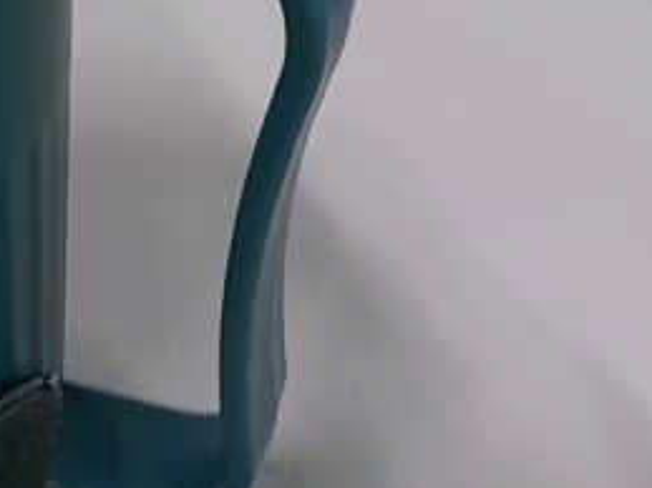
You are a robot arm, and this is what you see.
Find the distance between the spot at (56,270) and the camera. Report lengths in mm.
102 millimetres
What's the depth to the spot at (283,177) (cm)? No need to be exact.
11 centimetres
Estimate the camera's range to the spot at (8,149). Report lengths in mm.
87 millimetres
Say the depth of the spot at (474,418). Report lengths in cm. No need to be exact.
17 centimetres
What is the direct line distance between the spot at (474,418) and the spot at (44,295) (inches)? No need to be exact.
4 inches
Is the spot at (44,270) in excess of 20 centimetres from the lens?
no
